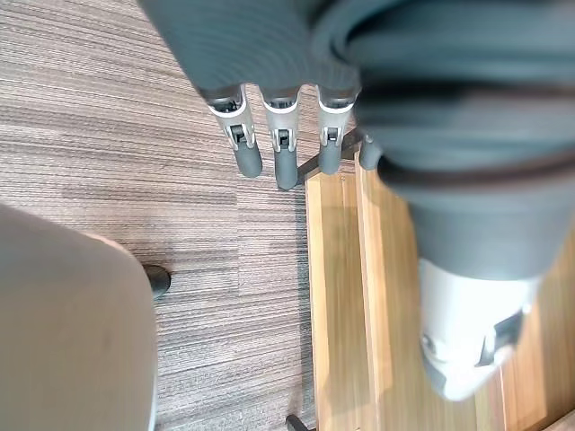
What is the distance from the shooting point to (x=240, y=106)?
11.2 cm

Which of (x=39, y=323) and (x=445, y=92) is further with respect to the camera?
(x=39, y=323)

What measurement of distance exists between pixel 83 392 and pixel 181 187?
47.2cm

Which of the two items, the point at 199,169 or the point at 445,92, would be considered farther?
the point at 199,169

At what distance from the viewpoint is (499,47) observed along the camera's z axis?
44 mm

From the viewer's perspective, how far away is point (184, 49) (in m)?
0.071

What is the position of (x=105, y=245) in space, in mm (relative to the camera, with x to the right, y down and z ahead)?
(-108, 13, 154)

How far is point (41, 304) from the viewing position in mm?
96

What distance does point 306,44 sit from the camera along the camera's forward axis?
0.216ft

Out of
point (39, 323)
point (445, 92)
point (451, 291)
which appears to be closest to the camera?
point (445, 92)

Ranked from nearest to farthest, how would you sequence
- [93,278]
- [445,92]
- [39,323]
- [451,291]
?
1. [445,92]
2. [451,291]
3. [39,323]
4. [93,278]

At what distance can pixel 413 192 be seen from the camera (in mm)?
64

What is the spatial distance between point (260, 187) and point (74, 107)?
35.8cm

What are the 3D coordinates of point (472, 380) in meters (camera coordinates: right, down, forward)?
(0.051, 0.045, 0.078)

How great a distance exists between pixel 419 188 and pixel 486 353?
49 millimetres

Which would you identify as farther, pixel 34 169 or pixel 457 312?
pixel 34 169

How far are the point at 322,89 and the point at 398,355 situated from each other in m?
0.382

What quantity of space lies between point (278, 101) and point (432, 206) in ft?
0.251

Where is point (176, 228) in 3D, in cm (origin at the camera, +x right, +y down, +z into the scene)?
(-23.1, 1.0, 52.6)

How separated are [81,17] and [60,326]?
64.3 cm

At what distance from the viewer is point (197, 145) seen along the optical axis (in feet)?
1.830

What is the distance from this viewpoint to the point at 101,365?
121mm

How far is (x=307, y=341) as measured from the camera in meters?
0.629
